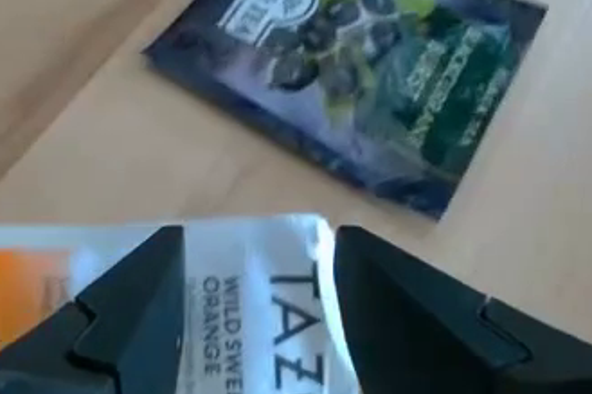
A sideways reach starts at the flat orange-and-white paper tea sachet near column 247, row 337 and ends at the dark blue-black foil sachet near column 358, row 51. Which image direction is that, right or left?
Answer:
right
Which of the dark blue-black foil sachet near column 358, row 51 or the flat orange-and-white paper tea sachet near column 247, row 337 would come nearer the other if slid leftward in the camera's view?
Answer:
the dark blue-black foil sachet
